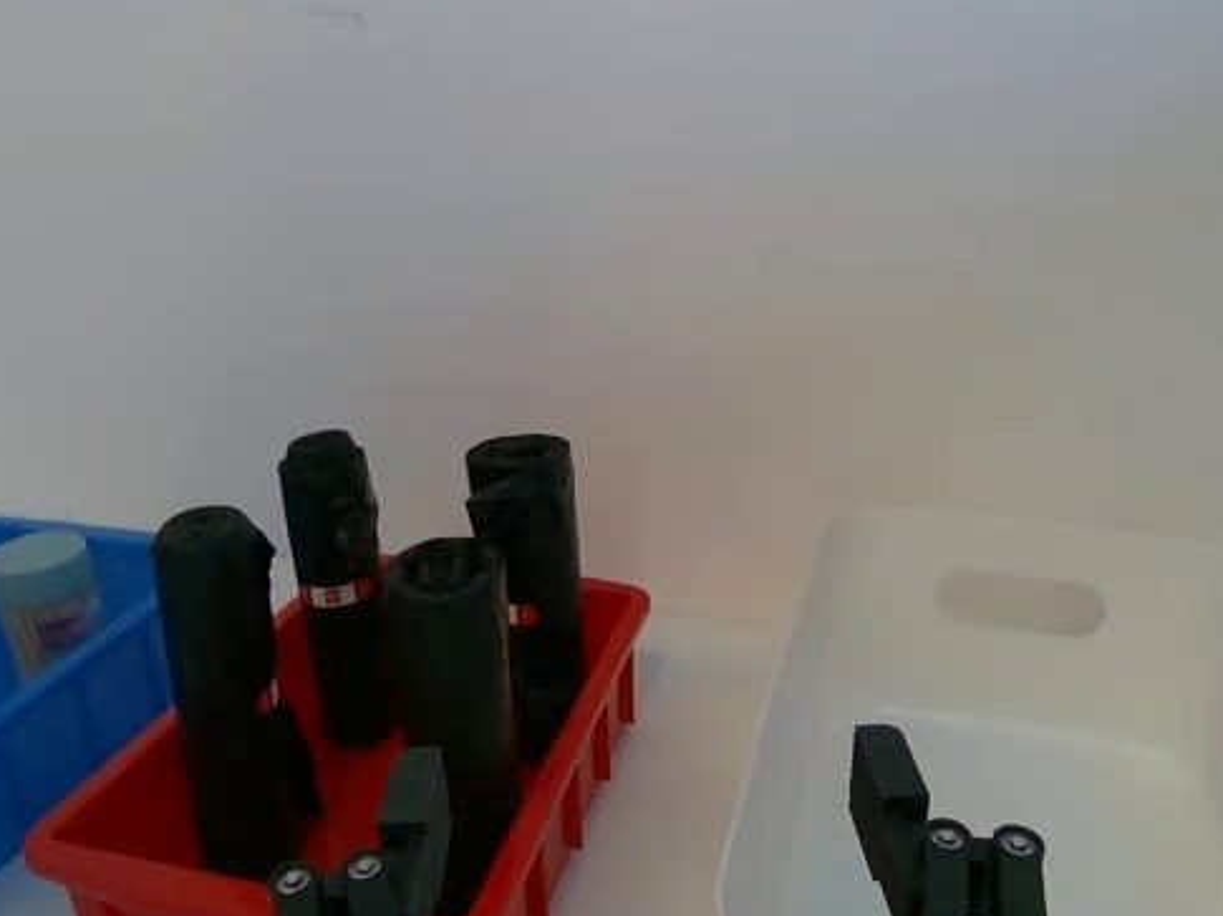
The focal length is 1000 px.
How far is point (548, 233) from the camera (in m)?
0.557
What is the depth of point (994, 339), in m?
0.510
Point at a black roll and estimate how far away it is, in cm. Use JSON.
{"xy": [520, 475], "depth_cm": 42.6}
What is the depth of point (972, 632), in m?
0.497
